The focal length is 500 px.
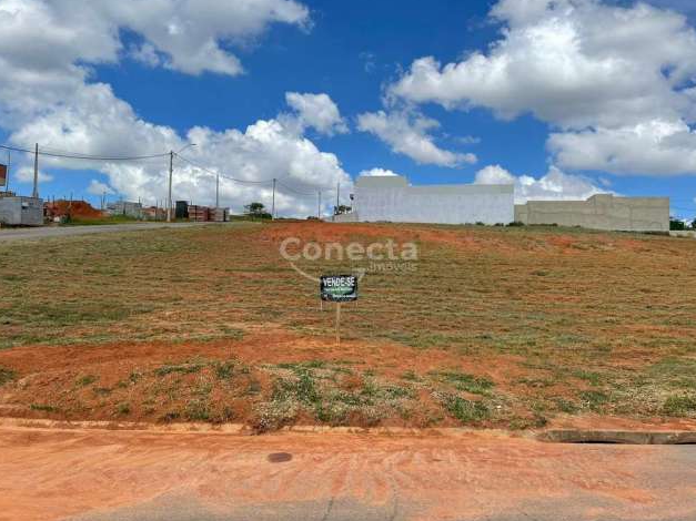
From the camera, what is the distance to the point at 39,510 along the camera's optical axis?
419 centimetres

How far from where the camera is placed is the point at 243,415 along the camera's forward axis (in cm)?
659

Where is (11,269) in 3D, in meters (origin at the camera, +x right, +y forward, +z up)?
(-12.13, 18.20, -0.34)

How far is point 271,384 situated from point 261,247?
66.1 ft

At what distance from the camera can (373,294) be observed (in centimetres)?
1792

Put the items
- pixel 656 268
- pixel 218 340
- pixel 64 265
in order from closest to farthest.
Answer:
1. pixel 218 340
2. pixel 64 265
3. pixel 656 268

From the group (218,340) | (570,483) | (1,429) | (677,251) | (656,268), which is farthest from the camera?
(677,251)

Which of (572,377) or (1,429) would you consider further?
(572,377)

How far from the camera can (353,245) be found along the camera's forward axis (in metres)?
27.8

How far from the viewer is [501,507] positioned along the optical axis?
4227 mm

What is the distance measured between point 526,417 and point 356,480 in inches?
114

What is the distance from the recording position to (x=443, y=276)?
845 inches

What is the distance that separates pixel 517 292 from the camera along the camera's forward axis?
1887 centimetres

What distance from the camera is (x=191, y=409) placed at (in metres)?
6.68

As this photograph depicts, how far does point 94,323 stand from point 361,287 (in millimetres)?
9615

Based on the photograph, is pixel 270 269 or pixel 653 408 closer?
pixel 653 408

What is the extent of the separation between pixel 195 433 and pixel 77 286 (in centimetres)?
1243

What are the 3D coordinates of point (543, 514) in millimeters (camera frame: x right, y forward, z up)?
(1581, 4074, -2061)

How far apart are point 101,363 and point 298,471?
4.82m

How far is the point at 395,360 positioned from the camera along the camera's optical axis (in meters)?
9.05

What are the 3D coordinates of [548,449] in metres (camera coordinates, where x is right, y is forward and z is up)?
(2.28, 5.71, -2.15)

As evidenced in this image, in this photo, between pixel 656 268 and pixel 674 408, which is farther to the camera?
pixel 656 268

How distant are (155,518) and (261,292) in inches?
537
